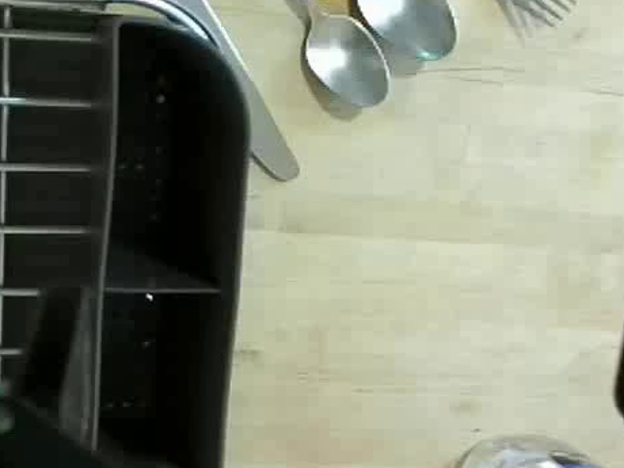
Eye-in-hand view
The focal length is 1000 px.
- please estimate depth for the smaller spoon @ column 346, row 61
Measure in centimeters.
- About 53.8 cm from the camera.
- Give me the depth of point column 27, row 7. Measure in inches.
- 17.0 in from the camera.
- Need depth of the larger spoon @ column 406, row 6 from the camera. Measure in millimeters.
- About 537 mm.
